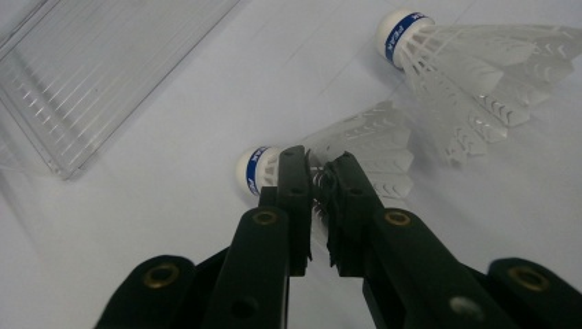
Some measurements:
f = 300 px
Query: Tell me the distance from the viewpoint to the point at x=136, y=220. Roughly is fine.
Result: From where the picture was taken, the point at x=136, y=220 is about 17 cm away.
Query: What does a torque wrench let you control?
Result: How tightly a bolt is turned
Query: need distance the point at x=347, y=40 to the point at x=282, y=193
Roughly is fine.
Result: The direct distance between the point at x=347, y=40 and the point at x=282, y=193 works out to 13 cm.
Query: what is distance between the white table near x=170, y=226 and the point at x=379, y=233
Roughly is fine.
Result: The actual distance between the white table near x=170, y=226 and the point at x=379, y=233 is close to 13 cm.
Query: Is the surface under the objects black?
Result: No, it's white.
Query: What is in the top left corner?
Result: A clear plastic tray or box
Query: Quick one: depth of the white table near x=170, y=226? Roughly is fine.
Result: The z-distance from the camera to the white table near x=170, y=226 is 17 cm.
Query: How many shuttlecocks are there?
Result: Two
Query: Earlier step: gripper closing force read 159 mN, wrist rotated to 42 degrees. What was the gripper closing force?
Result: 159 mN
